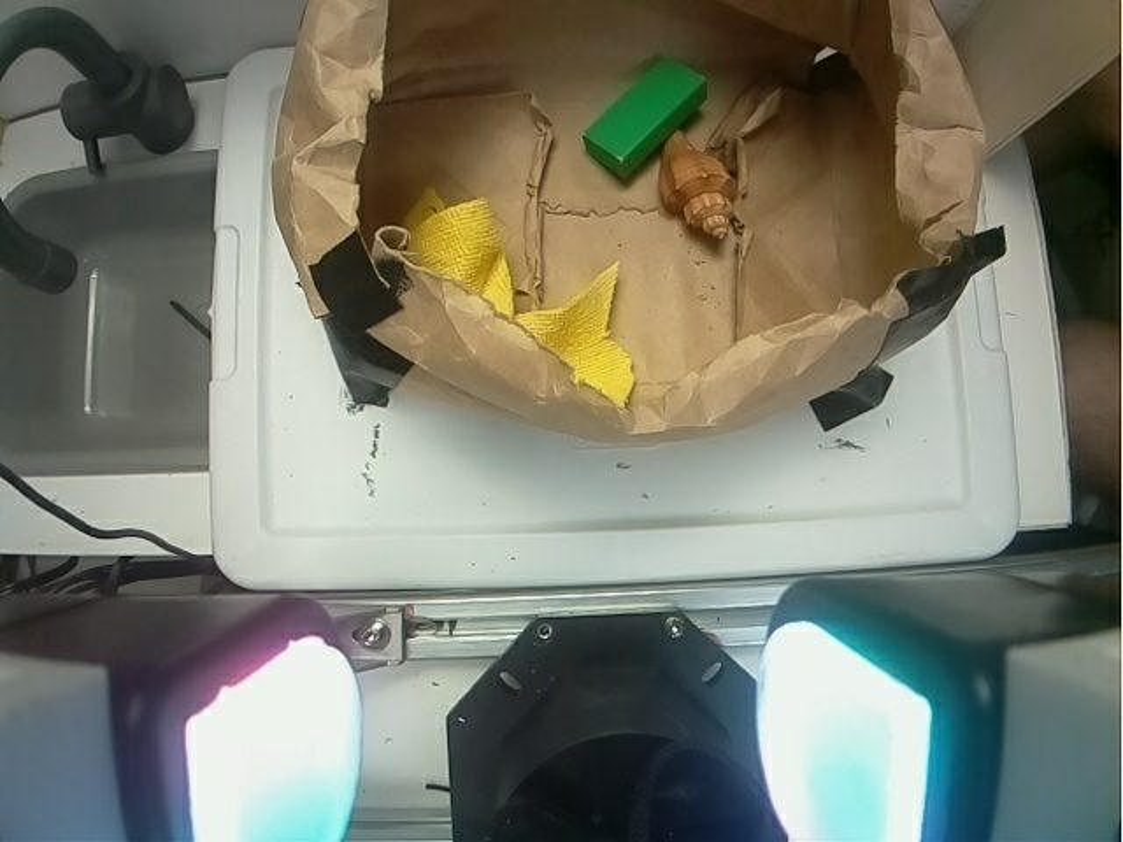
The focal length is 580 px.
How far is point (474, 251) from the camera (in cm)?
25.1
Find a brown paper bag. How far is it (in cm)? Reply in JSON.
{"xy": [527, 378], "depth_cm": 16.9}
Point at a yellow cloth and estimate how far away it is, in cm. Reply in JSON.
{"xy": [565, 328], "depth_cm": 26.1}
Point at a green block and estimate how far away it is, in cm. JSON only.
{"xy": [646, 118], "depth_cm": 27.8}
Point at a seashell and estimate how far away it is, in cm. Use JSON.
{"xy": [697, 192], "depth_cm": 27.2}
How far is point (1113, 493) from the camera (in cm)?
28.1
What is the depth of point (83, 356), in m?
0.349
